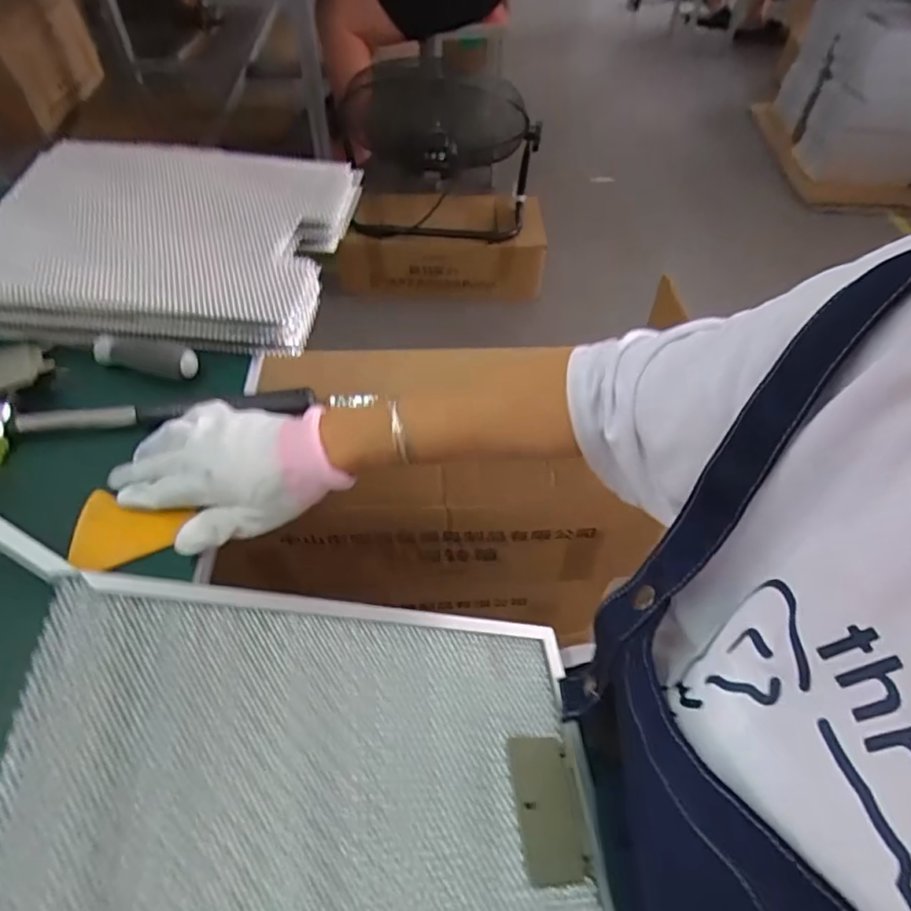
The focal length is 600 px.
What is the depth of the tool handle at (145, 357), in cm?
49.8
